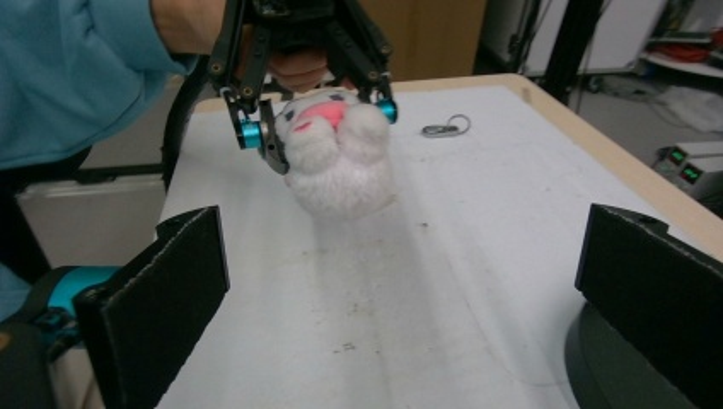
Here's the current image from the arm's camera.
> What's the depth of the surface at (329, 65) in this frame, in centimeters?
about 26.0 centimeters
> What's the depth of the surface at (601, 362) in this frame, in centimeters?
about 25.8 centimeters
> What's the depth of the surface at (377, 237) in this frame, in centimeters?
about 35.2 centimeters
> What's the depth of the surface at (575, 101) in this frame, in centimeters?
about 209.4 centimeters
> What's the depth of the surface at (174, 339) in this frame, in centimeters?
about 6.9 centimeters
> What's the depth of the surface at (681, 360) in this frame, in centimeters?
about 6.8 centimeters
